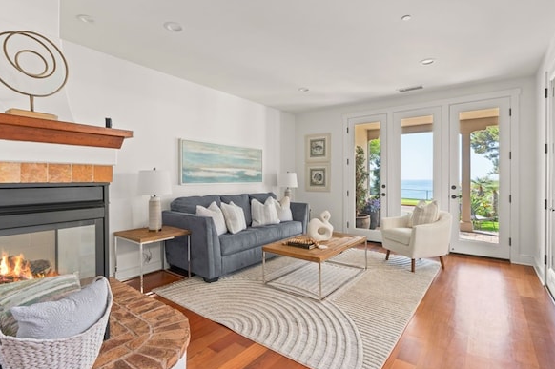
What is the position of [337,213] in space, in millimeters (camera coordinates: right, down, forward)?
(1136, 540, 5636)

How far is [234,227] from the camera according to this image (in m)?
3.68

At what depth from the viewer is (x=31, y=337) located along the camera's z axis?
1071 mm

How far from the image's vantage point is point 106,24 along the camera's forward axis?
8.34 feet

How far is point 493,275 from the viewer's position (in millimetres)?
3474

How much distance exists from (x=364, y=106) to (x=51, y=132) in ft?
15.9

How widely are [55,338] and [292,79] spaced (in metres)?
3.67

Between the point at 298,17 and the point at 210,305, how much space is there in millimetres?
2594

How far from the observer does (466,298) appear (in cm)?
280

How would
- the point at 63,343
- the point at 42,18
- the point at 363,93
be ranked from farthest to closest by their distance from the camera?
the point at 363,93
the point at 42,18
the point at 63,343

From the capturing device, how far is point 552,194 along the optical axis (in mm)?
2941

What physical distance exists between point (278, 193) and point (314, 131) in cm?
143

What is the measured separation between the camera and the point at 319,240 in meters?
3.27

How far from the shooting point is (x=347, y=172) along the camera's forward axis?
551 centimetres

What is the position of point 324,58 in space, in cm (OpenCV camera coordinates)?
(53, -142, 330)

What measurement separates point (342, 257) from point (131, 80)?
11.6 feet

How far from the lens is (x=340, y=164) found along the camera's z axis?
5588mm

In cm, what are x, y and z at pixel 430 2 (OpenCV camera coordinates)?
(116, -138, 221)

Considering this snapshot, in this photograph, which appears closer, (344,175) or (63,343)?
(63,343)

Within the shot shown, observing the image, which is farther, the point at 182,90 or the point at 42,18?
the point at 182,90

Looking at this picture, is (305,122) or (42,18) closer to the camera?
(42,18)

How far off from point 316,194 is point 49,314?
5099mm

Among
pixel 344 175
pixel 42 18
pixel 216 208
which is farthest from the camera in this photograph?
pixel 344 175
